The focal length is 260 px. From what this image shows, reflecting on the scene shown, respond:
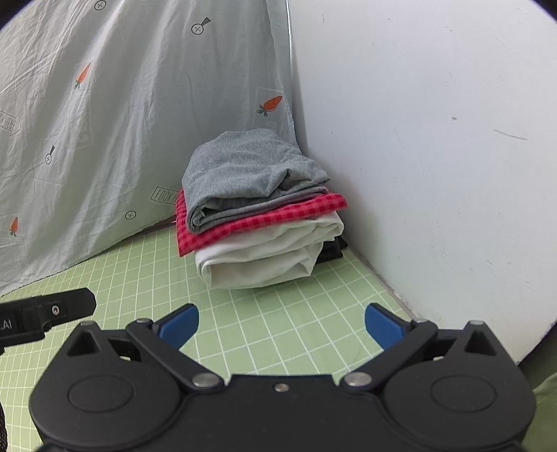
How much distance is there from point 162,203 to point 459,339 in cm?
66.2

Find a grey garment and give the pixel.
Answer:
(251, 174)

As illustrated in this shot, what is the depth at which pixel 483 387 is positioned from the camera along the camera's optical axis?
42 millimetres

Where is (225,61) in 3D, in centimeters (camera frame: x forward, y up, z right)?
(46.2, 39.7, -13.0)

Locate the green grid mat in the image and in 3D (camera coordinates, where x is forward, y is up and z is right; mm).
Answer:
[279,330], at (385, -138, -8)

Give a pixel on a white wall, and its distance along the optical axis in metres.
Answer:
(435, 139), 0.244 metres

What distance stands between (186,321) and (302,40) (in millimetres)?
555

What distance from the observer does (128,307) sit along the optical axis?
0.44 meters

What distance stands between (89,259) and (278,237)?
1.884 feet

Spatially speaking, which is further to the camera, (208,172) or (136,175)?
(136,175)

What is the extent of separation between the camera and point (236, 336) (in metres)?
0.38

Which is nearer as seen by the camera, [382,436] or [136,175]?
[382,436]

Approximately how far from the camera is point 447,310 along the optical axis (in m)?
0.29

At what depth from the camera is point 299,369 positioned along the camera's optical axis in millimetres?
329

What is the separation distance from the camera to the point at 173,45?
1.287 ft

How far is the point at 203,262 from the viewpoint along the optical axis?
0.36m

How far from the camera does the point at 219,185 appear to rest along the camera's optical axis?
36.0cm

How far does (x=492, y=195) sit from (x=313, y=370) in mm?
308

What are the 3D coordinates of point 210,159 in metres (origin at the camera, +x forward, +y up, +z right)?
(0.439, 0.148, -0.133)

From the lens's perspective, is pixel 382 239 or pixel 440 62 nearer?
pixel 440 62
